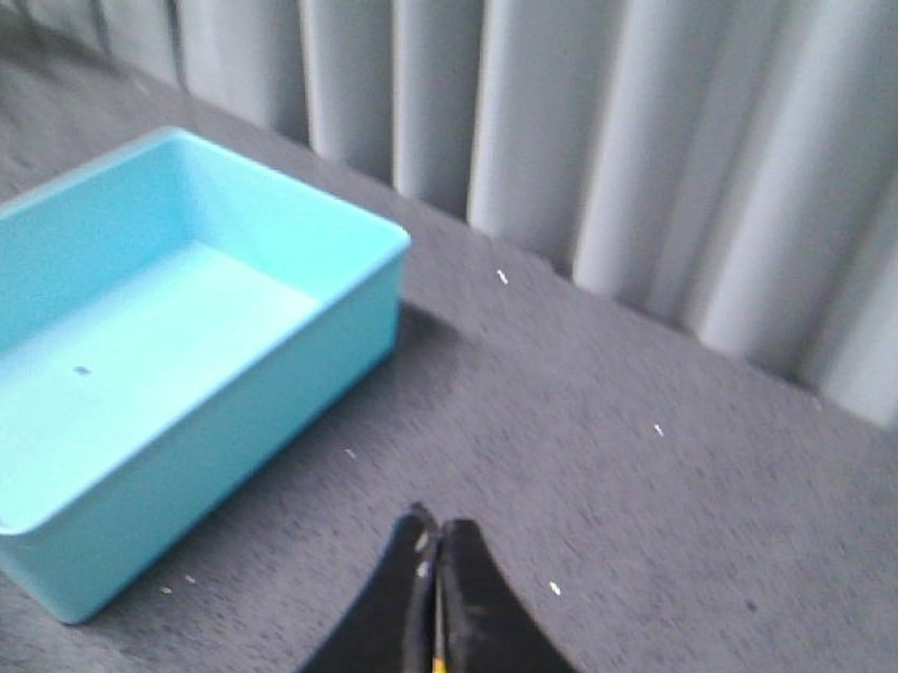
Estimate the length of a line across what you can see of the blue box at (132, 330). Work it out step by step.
Real size ≈ 25.5 cm
Opposite edges: (16, 199), (255, 468)
Size in pixels = √((255 - 16)² + (468 - 199)²) = 360 px
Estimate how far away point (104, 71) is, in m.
0.963
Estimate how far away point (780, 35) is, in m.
0.516
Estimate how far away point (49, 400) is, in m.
0.539
